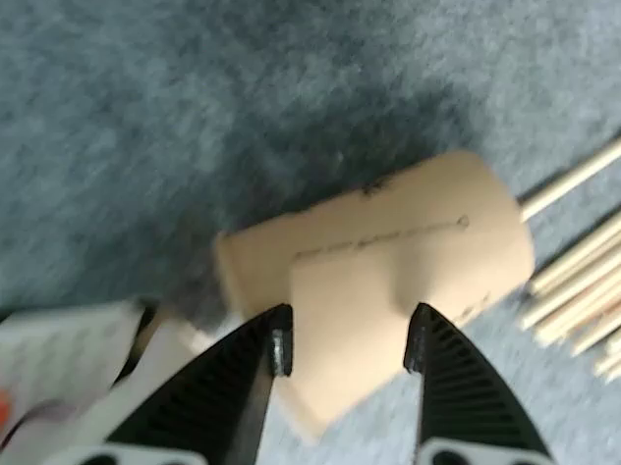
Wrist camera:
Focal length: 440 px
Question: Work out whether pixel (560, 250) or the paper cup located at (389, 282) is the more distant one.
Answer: It's pixel (560, 250).

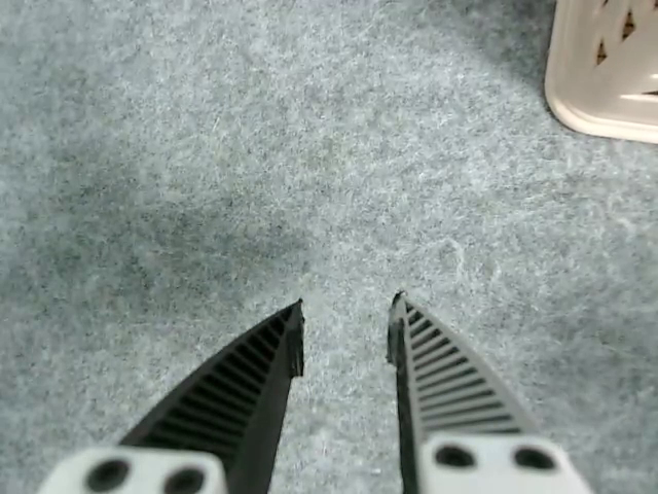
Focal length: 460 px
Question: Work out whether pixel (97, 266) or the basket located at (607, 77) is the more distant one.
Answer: It's pixel (97, 266).

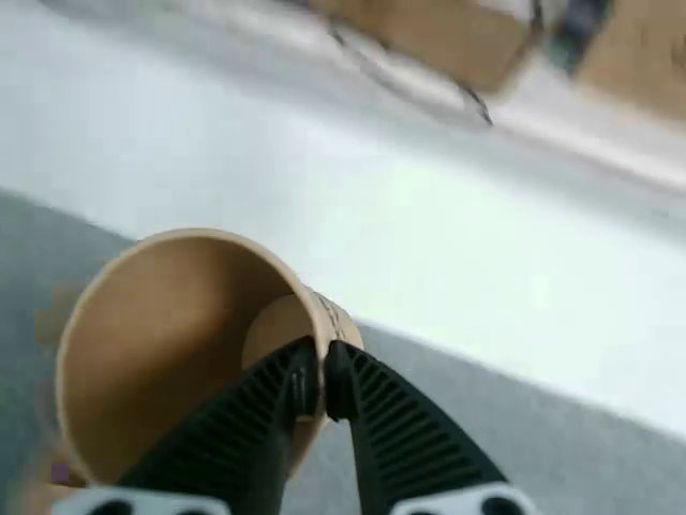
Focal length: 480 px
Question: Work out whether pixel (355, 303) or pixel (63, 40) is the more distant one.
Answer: It's pixel (355, 303).

